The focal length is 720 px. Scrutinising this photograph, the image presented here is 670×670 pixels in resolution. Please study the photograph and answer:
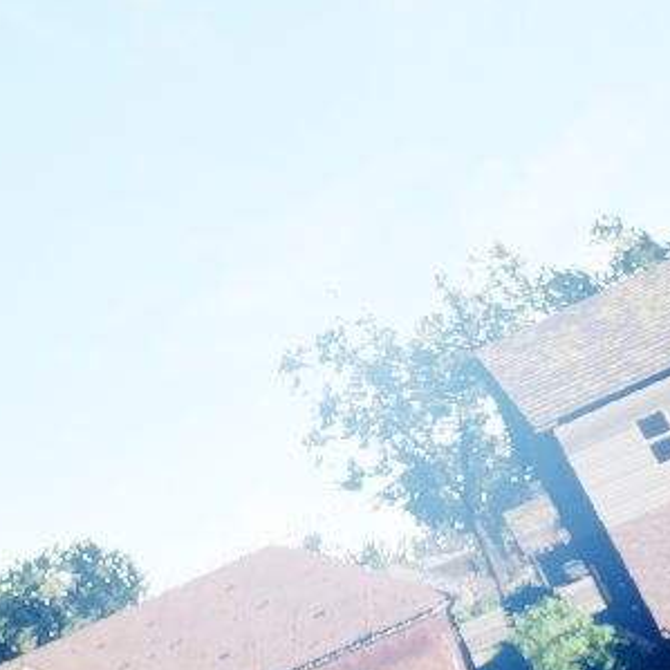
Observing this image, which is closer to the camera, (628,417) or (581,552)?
(628,417)

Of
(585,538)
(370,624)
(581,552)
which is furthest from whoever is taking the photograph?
(581,552)

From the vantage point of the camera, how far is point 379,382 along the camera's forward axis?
3612 centimetres

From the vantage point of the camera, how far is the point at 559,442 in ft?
70.8

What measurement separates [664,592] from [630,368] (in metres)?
6.57

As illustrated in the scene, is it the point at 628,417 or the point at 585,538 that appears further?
the point at 585,538

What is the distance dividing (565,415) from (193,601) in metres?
15.1

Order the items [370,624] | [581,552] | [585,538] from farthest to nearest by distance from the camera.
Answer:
[581,552] > [585,538] > [370,624]

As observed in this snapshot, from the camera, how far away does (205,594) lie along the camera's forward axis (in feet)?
86.4

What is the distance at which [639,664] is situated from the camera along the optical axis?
8.49 metres

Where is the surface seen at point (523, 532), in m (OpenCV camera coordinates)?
(17.48, 18.46, 65.87)

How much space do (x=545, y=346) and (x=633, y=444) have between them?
5714mm

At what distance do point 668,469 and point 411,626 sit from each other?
28.7 ft

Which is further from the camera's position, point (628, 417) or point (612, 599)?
point (612, 599)

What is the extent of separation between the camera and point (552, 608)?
19626 millimetres

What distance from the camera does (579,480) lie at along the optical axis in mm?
21192

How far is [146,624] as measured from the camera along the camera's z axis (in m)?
26.3

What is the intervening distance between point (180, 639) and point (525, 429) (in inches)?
587

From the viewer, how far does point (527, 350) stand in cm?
2622

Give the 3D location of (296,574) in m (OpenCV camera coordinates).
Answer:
(-1.33, 8.54, 24.92)

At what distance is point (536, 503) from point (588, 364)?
49.1m

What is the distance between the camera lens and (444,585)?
62.3 meters

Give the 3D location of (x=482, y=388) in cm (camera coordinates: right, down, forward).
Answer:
(762, 288, 3688)
